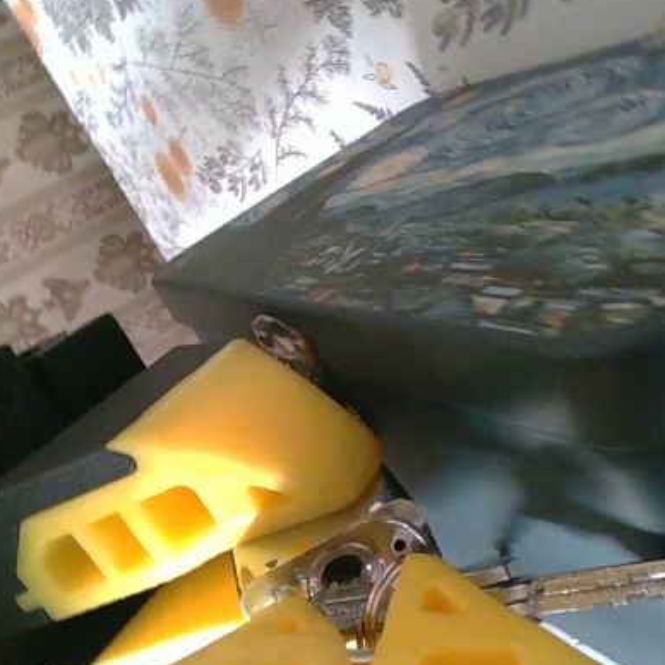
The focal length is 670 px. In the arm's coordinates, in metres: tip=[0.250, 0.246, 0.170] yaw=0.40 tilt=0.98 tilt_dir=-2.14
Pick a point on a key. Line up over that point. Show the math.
Key: pixel (600, 587)
Going straight down, the gripper lands at: (504, 488)
Gap right in the image ≈ 0.020 m
Gap up in the image ≈ 0.004 m
Image right, in the arm's axes = (cos(yaw), sin(yaw)) = (cos(0.40), sin(0.40)) = (0.921, 0.389)
Image up, in the arm's axes = (-sin(yaw), cos(yaw)) = (-0.389, 0.921)
Move = gap right × image right + gap up × image up = 0.020 × (0.921, 0.389) + 0.004 × (-0.389, 0.921) = (0.017, 0.011) m
Goal = tip + move = (0.250, 0.246) + (0.017, 0.011) = (0.267, 0.257) m
Distance to move = √(0.017² + 0.011²) = 0.02025 m
Lined up already (within 0.02 m)? 0.02025 ≥ 0.02, so no
